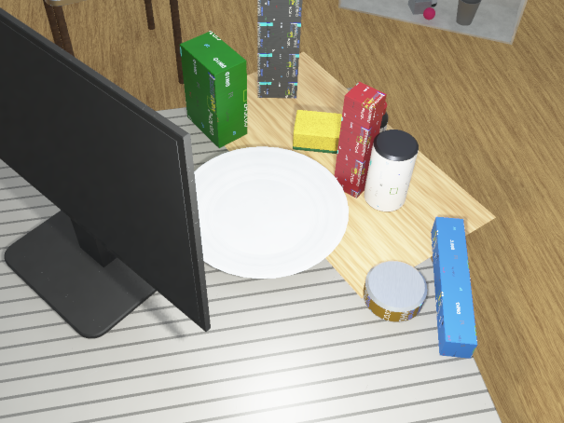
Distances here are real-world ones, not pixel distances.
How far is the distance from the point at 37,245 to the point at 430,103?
178.4cm

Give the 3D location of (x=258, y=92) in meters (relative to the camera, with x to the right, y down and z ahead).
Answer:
(-0.043, -0.217, 1.209)

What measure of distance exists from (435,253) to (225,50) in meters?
0.453

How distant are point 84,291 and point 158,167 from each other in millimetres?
395

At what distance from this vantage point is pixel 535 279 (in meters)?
1.955

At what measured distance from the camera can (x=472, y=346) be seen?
86.4cm

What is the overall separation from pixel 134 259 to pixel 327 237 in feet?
1.029

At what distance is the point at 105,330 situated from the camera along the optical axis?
88.9 cm

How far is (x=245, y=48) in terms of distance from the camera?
2635mm

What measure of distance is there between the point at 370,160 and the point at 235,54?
27.2 centimetres

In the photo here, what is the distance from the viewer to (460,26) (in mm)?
2750

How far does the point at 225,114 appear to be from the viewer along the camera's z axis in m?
1.083

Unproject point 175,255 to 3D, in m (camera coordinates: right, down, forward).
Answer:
(-0.114, 0.047, 0.703)

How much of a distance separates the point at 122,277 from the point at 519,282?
1.364 m

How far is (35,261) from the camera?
37.67 inches

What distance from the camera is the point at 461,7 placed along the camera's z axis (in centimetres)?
269.5

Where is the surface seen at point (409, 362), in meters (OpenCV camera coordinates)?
(0.168, 0.200, 0.883)

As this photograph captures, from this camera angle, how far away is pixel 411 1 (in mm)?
2798
